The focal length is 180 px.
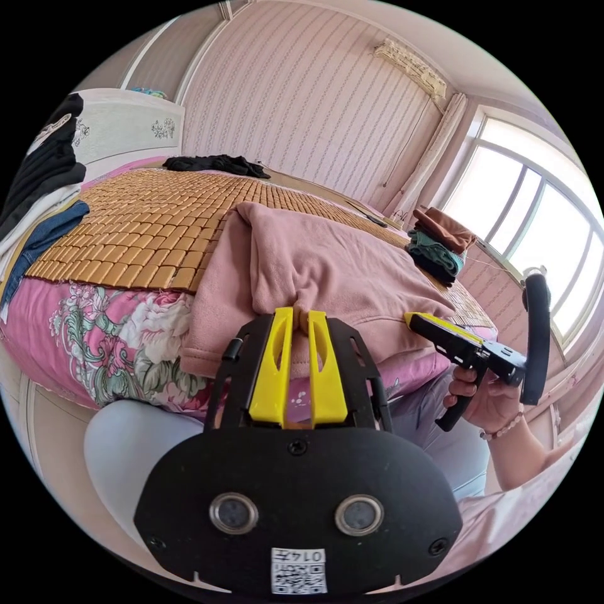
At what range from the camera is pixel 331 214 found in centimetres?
70.7

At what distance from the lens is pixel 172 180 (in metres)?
0.461

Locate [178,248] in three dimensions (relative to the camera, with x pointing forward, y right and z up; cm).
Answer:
(21.1, -18.2, 8.7)

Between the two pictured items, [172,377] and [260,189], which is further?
[260,189]

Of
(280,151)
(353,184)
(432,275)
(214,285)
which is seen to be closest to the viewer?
(214,285)

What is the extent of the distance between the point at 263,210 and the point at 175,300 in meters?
0.211

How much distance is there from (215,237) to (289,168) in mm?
1970

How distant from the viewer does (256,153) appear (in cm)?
141.4

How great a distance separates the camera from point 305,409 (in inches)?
7.00

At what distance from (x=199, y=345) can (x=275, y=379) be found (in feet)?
0.293

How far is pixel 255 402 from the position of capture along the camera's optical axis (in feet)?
0.209

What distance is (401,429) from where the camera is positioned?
0.351 meters

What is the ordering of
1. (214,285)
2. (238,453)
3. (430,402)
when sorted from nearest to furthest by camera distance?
(238,453) < (214,285) < (430,402)

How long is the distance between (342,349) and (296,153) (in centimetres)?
221.1

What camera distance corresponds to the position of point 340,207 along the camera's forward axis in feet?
3.203

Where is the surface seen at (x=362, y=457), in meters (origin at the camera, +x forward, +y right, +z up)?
(0.041, 0.018, -0.046)

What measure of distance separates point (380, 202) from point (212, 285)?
2663 mm

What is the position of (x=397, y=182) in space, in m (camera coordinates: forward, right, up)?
(1.851, 1.271, 1.705)

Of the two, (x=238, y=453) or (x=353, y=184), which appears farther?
(x=353, y=184)

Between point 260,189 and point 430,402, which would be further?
point 260,189

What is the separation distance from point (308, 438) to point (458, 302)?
0.862 metres

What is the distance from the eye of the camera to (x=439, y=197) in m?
1.627

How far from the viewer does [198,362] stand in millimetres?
121
